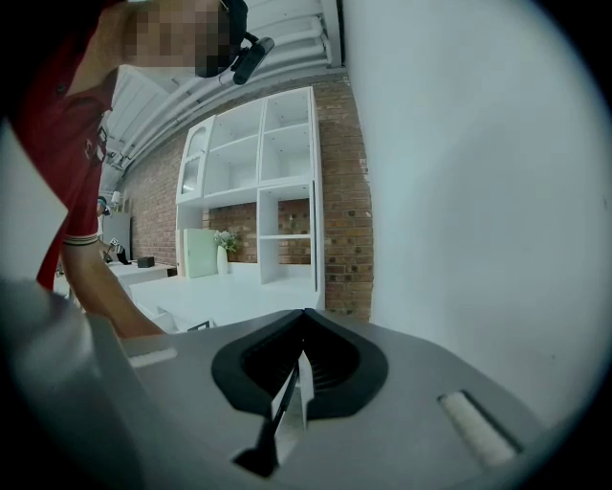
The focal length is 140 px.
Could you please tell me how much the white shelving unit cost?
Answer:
Sorry, I can't tell from the photo.
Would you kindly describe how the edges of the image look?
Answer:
The view is curved like a fisheye lens, with dark, rounded corners.
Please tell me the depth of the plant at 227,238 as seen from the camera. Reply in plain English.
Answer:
Around 93.5 cm.
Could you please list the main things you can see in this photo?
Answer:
I can see a person in a red shirt, a white shelving unit, a brick wall, some greenery in a white vase, a plain pale surface on the right, and a gripper in the foreground.
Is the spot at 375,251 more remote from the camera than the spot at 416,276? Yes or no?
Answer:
Yes.
